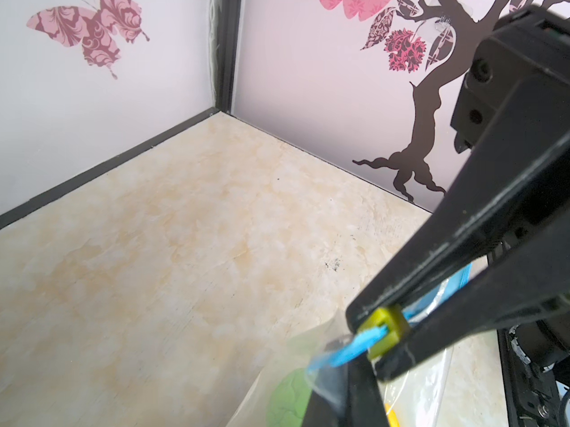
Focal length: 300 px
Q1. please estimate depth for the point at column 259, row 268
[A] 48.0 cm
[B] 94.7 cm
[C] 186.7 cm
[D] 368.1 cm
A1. A

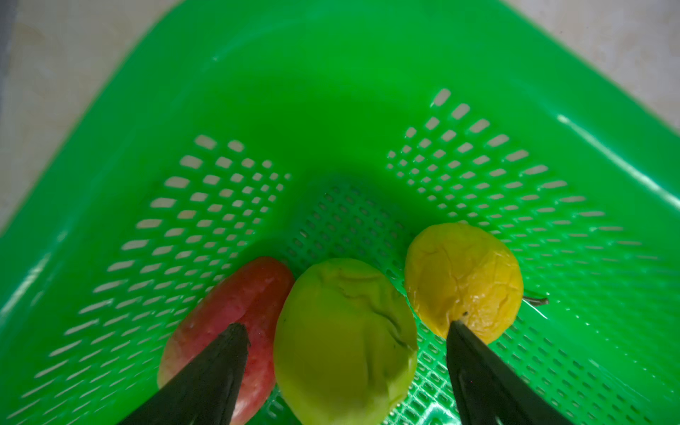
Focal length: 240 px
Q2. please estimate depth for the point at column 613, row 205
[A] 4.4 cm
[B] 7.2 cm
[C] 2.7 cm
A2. B

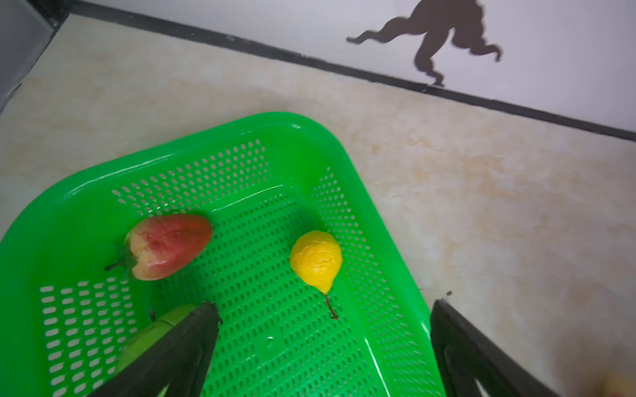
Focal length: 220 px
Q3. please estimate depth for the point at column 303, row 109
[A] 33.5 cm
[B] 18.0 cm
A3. A

